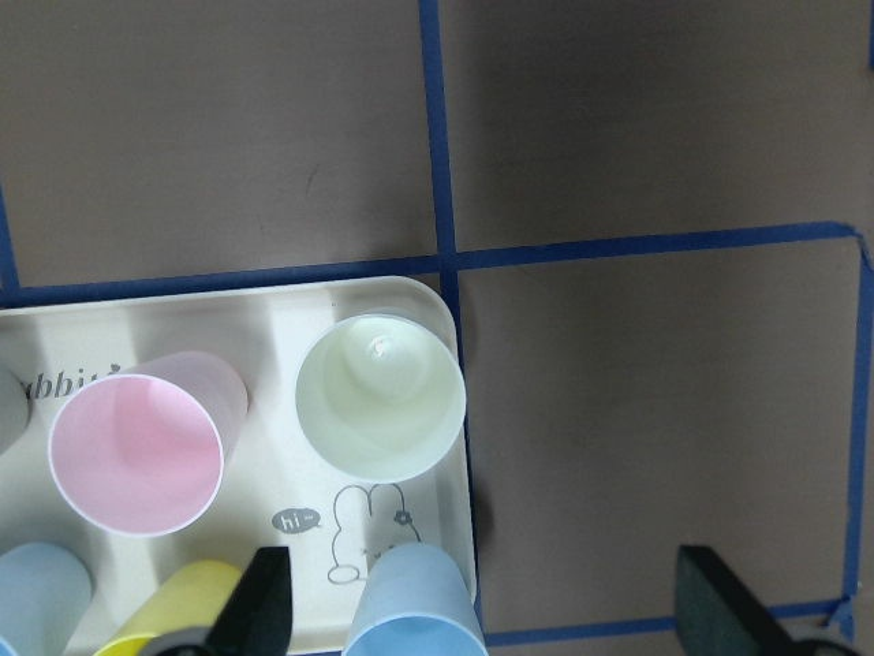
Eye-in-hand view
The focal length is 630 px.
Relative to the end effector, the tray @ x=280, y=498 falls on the left.
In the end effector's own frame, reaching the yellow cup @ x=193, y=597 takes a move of 143 mm left, 101 mm down and 159 mm forward.
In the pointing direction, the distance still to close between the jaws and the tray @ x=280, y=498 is 206 mm.
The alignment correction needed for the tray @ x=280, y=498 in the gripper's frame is 108 mm left and 65 mm down.
